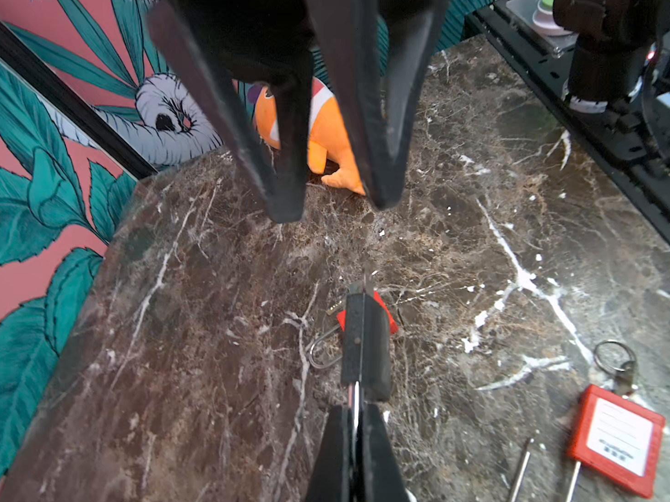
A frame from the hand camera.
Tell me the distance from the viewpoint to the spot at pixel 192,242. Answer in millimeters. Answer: 485 millimetres
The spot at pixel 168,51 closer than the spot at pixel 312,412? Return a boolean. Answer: true
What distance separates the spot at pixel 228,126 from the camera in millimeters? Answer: 107 millimetres
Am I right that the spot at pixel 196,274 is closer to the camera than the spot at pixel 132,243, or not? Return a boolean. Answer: true
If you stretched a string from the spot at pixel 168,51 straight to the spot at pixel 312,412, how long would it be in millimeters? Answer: 267 millimetres
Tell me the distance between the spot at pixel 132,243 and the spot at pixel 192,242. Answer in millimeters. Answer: 141 millimetres
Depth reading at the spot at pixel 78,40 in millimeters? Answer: 539 millimetres
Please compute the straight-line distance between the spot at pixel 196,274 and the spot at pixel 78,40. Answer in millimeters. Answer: 442 millimetres
